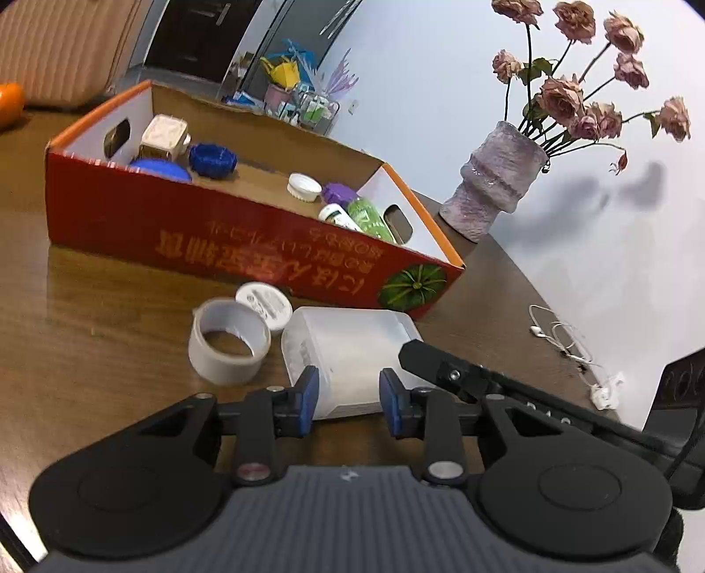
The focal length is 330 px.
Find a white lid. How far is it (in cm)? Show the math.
Pixel: (304, 187)
Edges: (288, 181), (319, 194)
Size in the image = √((319 − 288)² + (194 − 181)²) = 34 px
True size ≈ 4.0 cm
Distance = focal length × true size ÷ size in the image = 330 × 4.0 ÷ 34 = 38.8 cm
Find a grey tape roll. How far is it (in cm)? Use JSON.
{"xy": [226, 315], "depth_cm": 18.3}
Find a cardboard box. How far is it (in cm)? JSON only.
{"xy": [241, 225], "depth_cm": 19.0}
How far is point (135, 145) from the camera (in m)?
0.26
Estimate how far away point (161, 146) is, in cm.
25.3
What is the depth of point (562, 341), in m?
0.52
